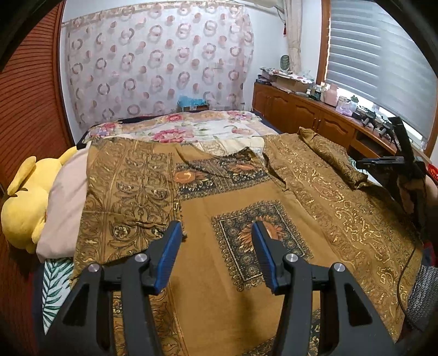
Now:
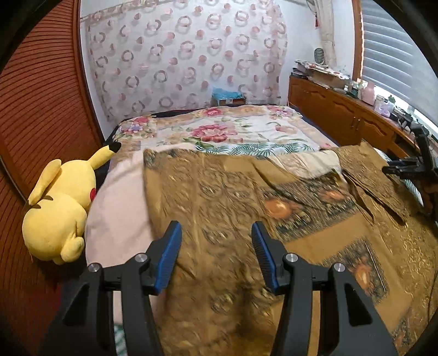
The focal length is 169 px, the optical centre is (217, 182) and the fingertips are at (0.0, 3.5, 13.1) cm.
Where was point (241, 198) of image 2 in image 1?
[156, 169]
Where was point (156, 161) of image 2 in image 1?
[99, 142]
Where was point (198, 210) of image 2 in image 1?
[118, 172]
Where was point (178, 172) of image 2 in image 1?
[113, 150]
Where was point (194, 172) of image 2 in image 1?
[125, 152]
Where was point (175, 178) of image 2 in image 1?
[109, 153]
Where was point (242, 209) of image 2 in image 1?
[154, 176]
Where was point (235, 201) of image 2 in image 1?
[150, 171]
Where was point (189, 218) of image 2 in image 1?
[110, 175]
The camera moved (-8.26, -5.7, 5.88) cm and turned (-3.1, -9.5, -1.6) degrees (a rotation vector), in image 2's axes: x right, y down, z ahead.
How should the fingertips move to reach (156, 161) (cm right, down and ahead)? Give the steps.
Same point in image 1: (99, 142)
Lens distortion: too large to triangulate
Depth by eye ≈ 19.0 cm
Right of the camera ≈ -7.3 cm
Down from the camera ≈ -2.4 cm
From the fingertips = (right, down, depth) − fingertips = (-7.3, -2.4, 19.0) − (0.0, 3.5, 13.1) = (-7.3, -5.9, 5.9) cm
Between the fingers? no
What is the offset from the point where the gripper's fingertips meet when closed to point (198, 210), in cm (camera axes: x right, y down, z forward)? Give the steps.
Same point in image 1: (118, 172)
Lens distortion: noticeable, but triangulation still works here
Without the rotation = (118, 172) rotated by (3.1, 9.5, 1.6) degrees = (153, 162)
Disparity in y = 162 − 210 = -48 px
Pixels from centre = 162 − 182 = -20 px
Depth = (focal length × move down − pixels from centre × move ahead) ÷ disparity = (169 × (-5.7) − (-20) × 5.88) ÷ (-48) = (-963.3 − (-117.6)) ÷ (-48) = -845.7 ÷ (-48) = 17.6 cm
Right of the camera = (x − centre x) × depth ÷ focal length = (198 − 217) × 17.6 ÷ 169 = -2.0 cm
Down from the camera = (y − centre y) × depth ÷ focal length = (210 − 182) × 17.6 ÷ 169 = 2.9 cm
From the fingertips = (right, down, depth) − fingertips = (-2.0, 2.9, 17.6) − (0.0, 3.5, 13.1) = (-2.0, -0.6, 4.5) cm
Between the fingers? no
